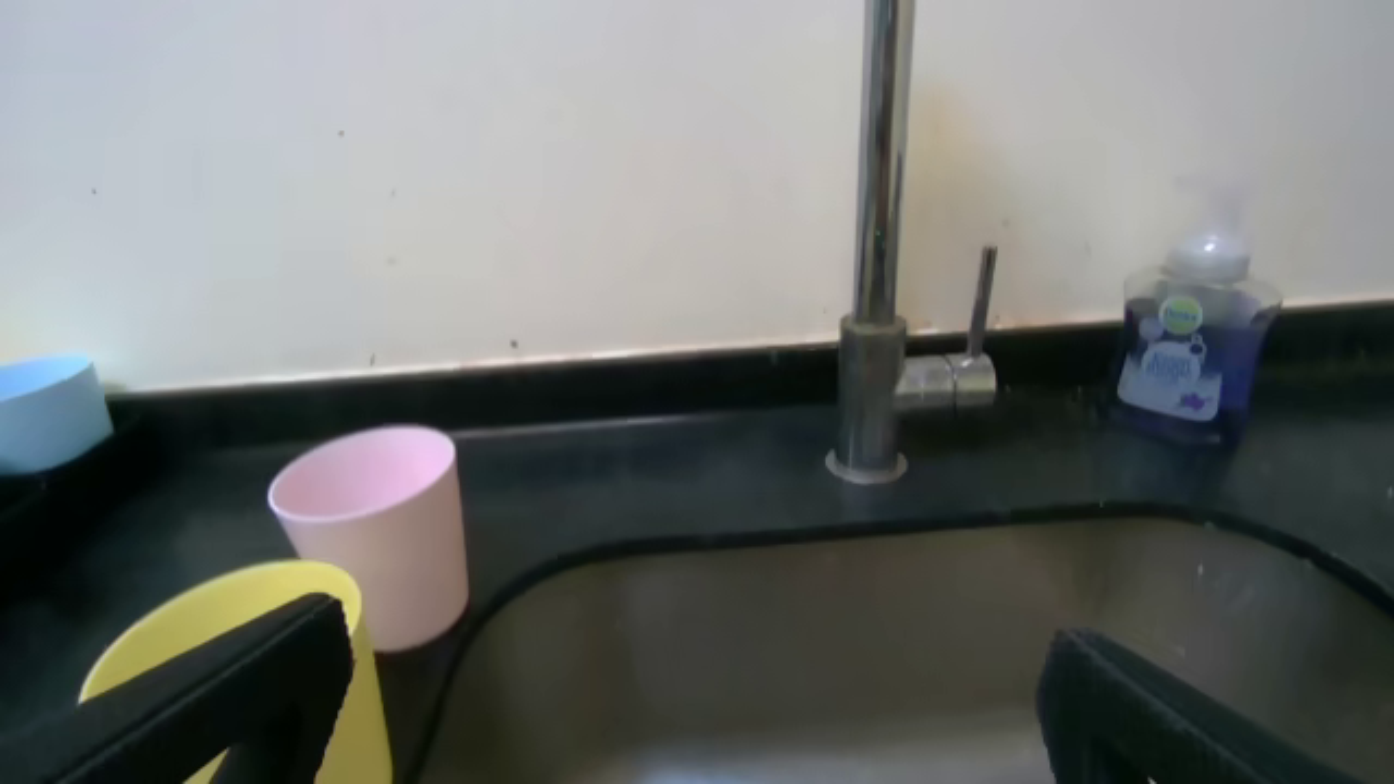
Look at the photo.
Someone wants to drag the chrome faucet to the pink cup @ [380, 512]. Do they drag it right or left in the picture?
Left
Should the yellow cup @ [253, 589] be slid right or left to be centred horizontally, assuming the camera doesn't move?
Right
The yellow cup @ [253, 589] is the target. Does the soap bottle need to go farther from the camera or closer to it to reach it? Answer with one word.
Closer
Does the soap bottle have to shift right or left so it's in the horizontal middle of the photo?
Left
